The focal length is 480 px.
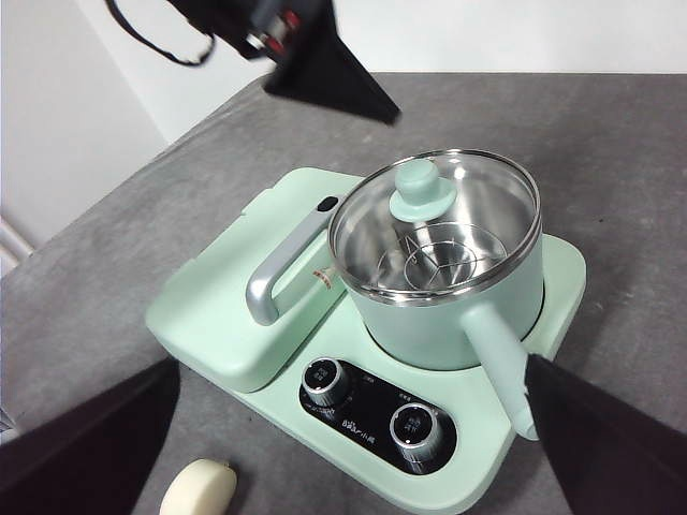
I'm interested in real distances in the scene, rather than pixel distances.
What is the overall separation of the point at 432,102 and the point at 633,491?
74.2 centimetres

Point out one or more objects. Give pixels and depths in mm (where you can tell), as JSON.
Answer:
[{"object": "steamer", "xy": [440, 279]}, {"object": "smooth bun", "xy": [199, 488], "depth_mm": 376}]

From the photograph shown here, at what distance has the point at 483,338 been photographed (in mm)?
305

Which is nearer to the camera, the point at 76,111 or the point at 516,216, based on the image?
the point at 516,216

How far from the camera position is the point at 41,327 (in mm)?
658

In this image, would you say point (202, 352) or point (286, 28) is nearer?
point (286, 28)

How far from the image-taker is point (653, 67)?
2.073 feet

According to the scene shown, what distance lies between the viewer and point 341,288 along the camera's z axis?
1.460 feet

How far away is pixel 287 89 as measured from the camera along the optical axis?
0.31 m

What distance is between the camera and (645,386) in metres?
0.37

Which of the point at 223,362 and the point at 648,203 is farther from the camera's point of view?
the point at 648,203

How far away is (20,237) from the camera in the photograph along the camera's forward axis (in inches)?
53.38

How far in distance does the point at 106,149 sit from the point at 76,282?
914 millimetres

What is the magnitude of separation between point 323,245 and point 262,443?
0.19 m

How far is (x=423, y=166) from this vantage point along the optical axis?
1.094 ft

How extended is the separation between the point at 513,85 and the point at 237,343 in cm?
56.5

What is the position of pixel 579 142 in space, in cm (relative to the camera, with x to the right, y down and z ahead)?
(27.3, -13.7, 58.5)

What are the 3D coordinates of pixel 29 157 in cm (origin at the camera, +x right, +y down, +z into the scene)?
(-87.4, -26.8, 131.7)
